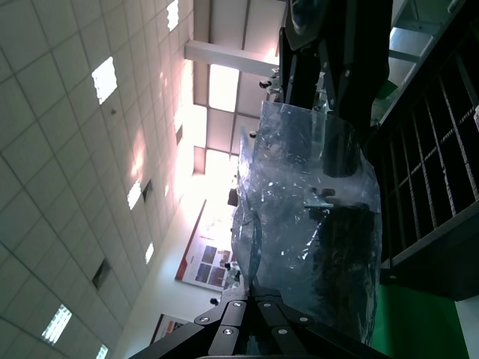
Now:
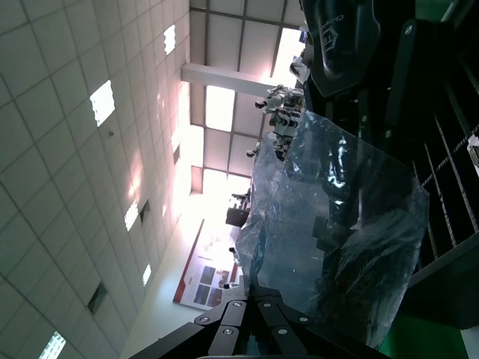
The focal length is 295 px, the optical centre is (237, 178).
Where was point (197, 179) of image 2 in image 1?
[200, 159]
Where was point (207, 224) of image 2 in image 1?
[209, 204]
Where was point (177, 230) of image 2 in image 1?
[179, 210]
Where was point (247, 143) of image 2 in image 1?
[250, 124]
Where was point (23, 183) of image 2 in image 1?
[26, 159]
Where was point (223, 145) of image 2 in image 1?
[226, 125]
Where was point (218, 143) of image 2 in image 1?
[222, 123]
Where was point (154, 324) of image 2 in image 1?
[156, 300]
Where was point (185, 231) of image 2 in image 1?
[188, 211]
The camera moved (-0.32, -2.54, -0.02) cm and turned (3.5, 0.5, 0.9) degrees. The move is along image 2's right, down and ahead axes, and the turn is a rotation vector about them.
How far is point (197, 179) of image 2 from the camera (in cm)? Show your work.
Same point in image 1: (200, 159)
Lens distortion: small
Corrected for the turn = (200, 159) rotated by (-3.5, -0.5, -0.9) degrees = (197, 178)
Shift in y = 178 - 179 = -1 px, too small to triangulate
Depth by eye ≈ 866.7 cm
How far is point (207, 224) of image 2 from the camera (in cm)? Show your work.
Same point in image 1: (209, 204)
Lens distortion: small
Corrected for the turn = (209, 204) rotated by (-3.5, -0.5, -0.9) degrees = (207, 223)
Shift in y = 223 - 224 = -1 px, too small to triangulate
Depth by eye ≈ 826.8 cm
